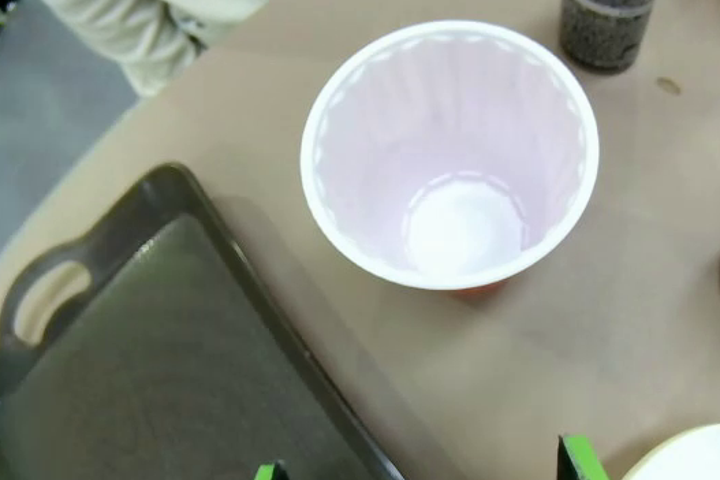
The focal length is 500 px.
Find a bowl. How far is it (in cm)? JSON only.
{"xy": [450, 147], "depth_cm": 22.8}
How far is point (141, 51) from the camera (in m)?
0.365
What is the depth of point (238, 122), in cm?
29.4
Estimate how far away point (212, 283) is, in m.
0.270
